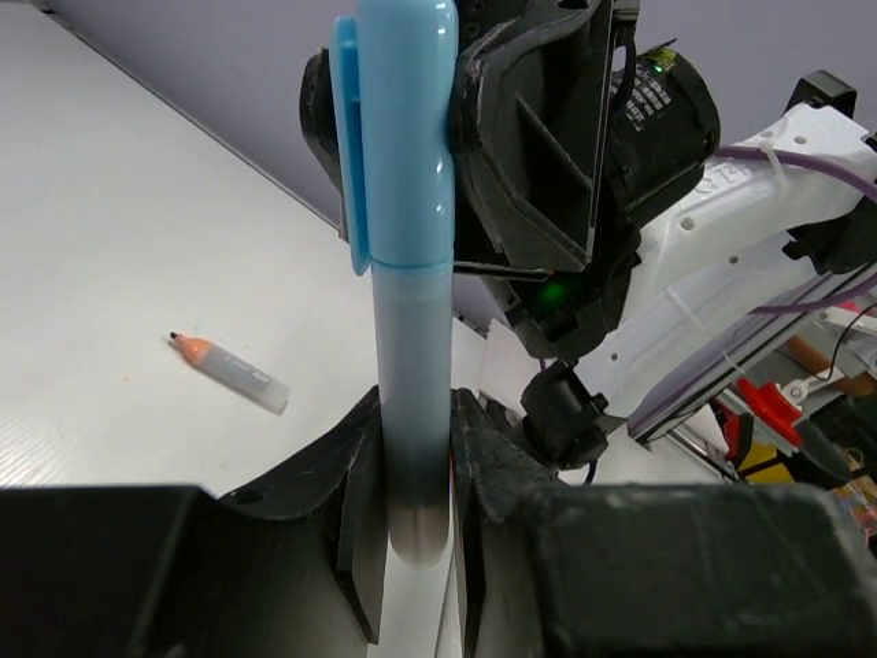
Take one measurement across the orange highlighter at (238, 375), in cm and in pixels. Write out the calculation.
Actual size: about 10.3 cm
Edges: (170, 336), (285, 402)
Size in pixels = sqrt((285 - 170)^2 + (402 - 336)^2) = 133 px
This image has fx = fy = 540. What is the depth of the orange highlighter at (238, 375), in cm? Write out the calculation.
Distance from the camera = focal length * actual size / size in pixels = 540 * 10.3 / 133 = 41.8 cm
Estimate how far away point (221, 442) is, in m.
0.386
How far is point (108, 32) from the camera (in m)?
0.695
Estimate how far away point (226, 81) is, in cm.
70.2
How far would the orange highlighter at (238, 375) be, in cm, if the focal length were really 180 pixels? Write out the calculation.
Distance from the camera = focal length * actual size / size in pixels = 180 * 10.3 / 133 = 13.9 cm
